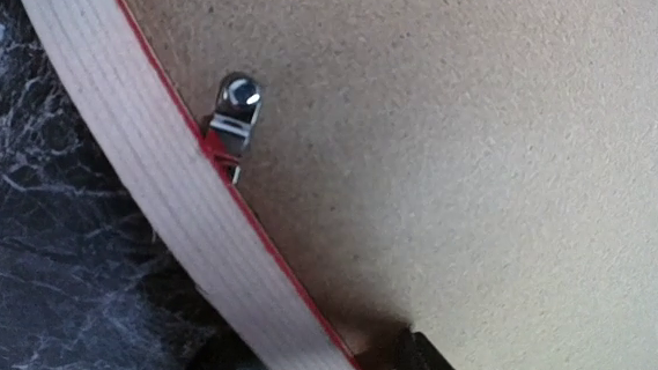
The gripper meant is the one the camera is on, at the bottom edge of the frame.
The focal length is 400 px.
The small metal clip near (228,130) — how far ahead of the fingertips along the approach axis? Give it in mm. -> 14 mm ahead.
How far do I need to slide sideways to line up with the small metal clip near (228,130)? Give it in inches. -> I'd say 0.8 in left.
